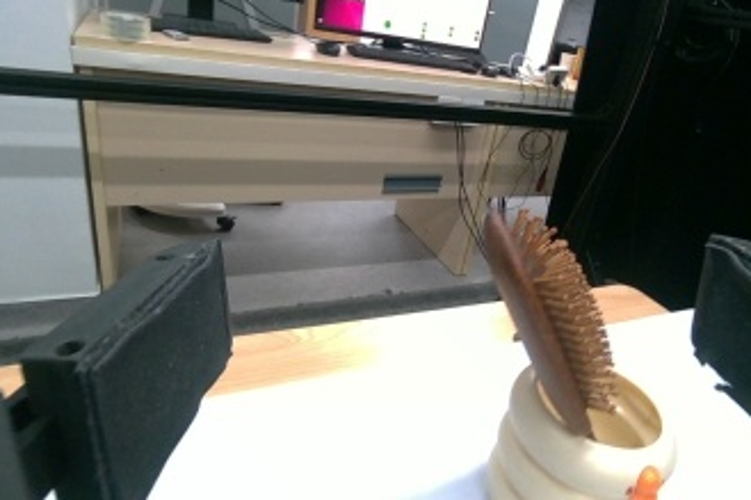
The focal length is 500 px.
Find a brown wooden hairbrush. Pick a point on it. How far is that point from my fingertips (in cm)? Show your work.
Where the fingertips would meet: pixel (449, 258), depth ≈ 11.4 cm
Brown wooden hairbrush: pixel (535, 268), depth ≈ 24.2 cm
Forward = object depth - fingertip depth = 24.2 - 11.4 = 12.8 cm
Right of the fingertips ≈ 5.3 cm
Down from the fingertips ≈ 1.3 cm
Distance = √(forward² + right² + down²) = √(12.8² + 5.3² + 1.3²) = 13.9 cm
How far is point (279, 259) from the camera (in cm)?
179.7
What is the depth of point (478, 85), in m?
1.538
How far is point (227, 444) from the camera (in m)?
0.351
